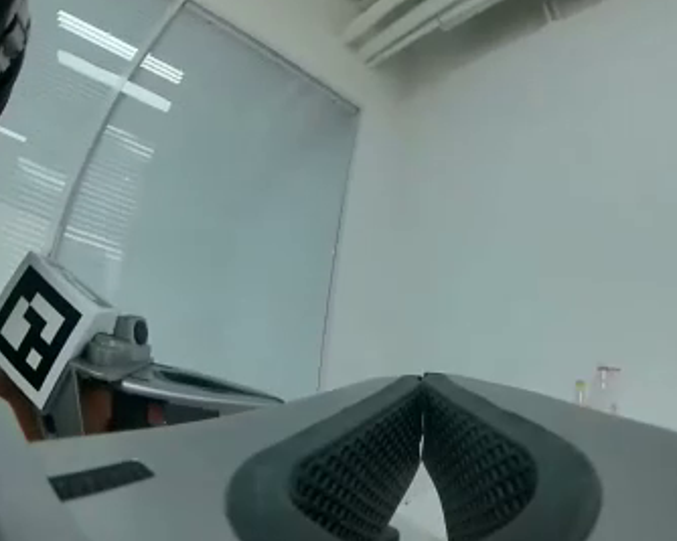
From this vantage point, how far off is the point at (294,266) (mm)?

1502 mm

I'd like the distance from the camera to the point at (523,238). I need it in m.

1.007 m

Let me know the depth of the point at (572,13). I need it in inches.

35.2 in

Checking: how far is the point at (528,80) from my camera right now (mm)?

1078 mm

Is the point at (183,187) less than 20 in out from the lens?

no

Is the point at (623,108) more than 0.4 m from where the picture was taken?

yes

